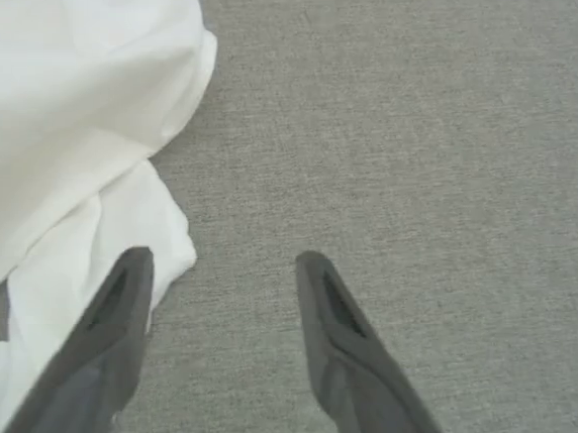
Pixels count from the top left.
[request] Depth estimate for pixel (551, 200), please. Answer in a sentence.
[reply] The depth of pixel (551, 200) is 21.8 cm.
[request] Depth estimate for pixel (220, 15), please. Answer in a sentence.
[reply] The depth of pixel (220, 15) is 23.7 cm.
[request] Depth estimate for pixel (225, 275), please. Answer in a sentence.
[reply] The depth of pixel (225, 275) is 17.7 cm.
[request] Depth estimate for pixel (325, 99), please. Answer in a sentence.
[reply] The depth of pixel (325, 99) is 21.9 cm.
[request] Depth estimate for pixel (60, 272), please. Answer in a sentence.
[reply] The depth of pixel (60, 272) is 16.3 cm.
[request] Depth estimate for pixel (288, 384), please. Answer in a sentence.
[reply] The depth of pixel (288, 384) is 16.5 cm.
